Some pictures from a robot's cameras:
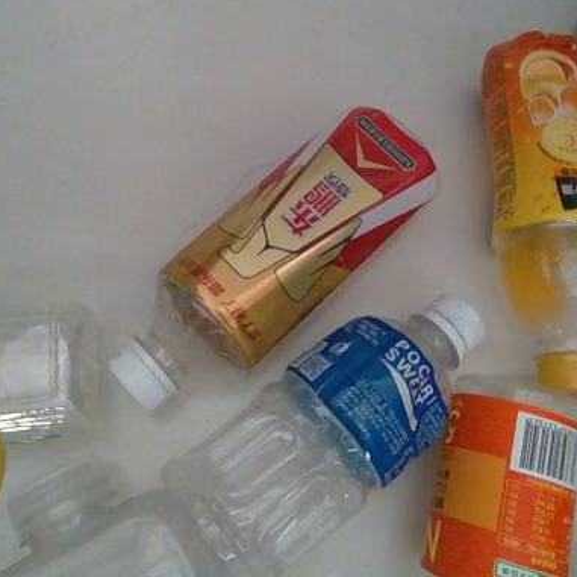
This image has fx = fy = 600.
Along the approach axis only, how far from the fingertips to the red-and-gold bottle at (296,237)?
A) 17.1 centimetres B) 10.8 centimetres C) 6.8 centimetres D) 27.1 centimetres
A

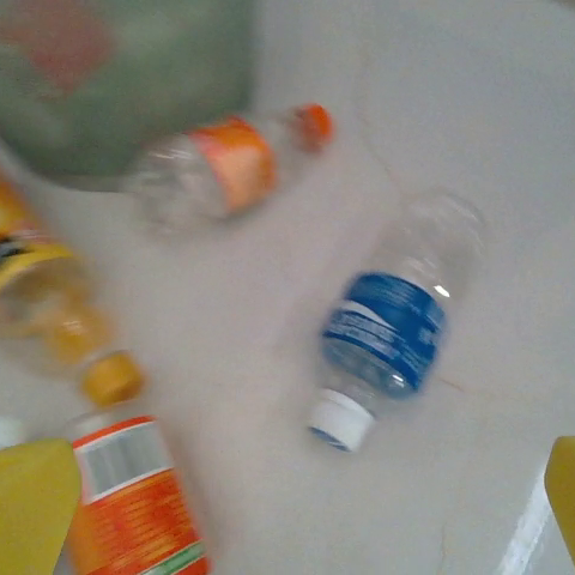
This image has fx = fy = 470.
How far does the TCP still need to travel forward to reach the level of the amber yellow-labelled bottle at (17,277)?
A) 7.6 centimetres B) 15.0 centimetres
B

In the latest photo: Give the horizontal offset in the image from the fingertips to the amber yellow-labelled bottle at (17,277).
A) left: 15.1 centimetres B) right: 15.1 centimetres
A

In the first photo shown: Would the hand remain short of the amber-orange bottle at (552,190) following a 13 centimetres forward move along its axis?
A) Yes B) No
A

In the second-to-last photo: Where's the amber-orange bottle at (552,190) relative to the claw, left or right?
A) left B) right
B

